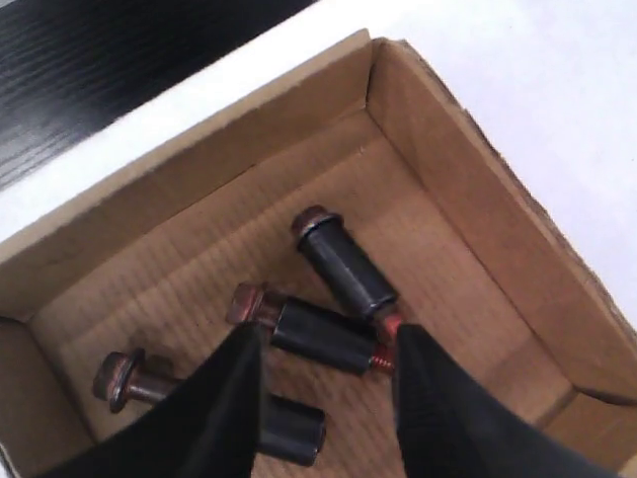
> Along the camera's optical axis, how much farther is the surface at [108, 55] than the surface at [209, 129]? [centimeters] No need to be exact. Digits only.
4
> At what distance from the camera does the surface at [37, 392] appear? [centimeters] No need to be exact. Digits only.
16
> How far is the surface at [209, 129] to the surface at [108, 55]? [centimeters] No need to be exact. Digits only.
7
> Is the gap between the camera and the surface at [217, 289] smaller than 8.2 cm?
no
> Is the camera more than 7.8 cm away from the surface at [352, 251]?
yes
